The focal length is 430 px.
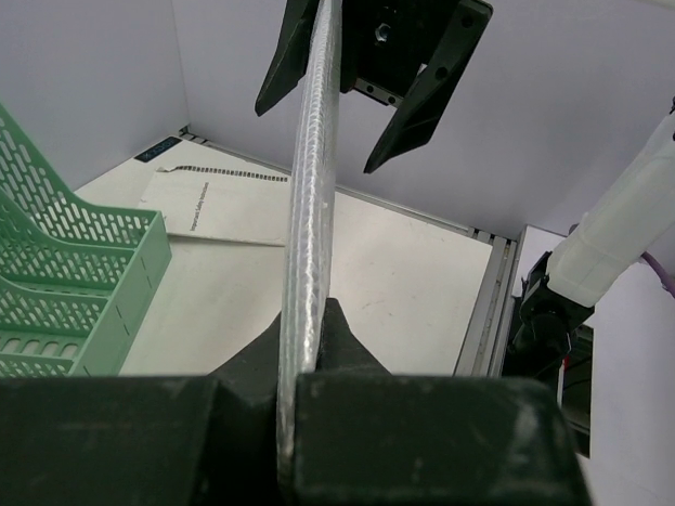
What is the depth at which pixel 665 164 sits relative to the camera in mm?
348

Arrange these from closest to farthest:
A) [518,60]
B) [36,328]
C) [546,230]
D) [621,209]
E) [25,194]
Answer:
[621,209] → [36,328] → [25,194] → [518,60] → [546,230]

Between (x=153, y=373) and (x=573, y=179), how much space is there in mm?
689

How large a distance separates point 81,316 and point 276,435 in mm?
522

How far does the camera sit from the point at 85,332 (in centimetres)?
51.6

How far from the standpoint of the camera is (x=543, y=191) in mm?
727

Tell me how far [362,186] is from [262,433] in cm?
83.0

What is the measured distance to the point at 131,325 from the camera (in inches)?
20.76

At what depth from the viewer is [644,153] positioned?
1.225ft

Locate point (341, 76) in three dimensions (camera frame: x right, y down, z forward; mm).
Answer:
(3, -140, 337)

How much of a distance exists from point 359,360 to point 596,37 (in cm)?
66.7

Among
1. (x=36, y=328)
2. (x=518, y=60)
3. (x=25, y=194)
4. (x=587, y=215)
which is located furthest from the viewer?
(x=518, y=60)

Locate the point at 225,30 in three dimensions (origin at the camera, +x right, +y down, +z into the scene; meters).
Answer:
(-0.207, -0.411, 0.785)

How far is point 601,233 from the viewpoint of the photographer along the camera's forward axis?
16.09 inches

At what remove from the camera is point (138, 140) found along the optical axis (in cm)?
84.2

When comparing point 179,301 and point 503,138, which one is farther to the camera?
point 503,138

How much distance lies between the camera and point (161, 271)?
0.605 metres

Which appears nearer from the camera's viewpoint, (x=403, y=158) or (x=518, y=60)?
(x=518, y=60)

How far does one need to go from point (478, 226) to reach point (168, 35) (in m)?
0.700

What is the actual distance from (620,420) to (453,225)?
399mm

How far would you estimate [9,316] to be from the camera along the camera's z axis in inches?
19.93

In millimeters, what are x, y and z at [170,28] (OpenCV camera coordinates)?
(-321, -432, 812)

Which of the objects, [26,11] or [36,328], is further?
[26,11]
